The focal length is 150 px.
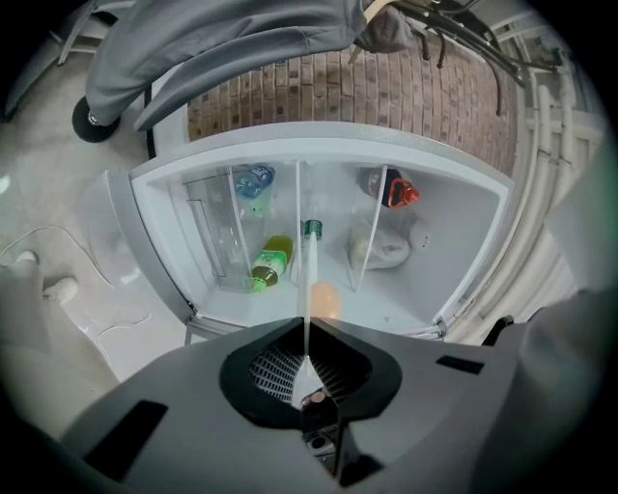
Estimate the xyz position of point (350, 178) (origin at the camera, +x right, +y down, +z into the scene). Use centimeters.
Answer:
(17.4, -27.8, 55.5)

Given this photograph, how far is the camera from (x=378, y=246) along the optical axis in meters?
0.52

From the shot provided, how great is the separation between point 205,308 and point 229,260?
191 mm

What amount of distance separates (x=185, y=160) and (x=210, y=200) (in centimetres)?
18.7

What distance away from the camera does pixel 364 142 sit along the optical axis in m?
0.15

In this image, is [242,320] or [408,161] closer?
[408,161]

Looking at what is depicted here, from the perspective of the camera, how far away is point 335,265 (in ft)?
2.04

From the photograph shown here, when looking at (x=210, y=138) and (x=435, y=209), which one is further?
(x=435, y=209)

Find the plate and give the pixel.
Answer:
(326,301)

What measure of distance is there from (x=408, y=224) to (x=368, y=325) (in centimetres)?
39.1

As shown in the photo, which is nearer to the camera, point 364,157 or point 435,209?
point 364,157

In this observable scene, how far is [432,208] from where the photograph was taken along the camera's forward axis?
14.36 inches

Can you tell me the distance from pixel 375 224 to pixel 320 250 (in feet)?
1.28

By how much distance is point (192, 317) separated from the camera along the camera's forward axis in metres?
0.38

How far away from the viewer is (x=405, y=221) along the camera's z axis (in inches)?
20.03

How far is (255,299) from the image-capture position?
1.534ft

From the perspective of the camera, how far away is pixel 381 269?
594mm

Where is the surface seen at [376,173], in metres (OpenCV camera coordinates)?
(0.195, -0.210, 0.369)
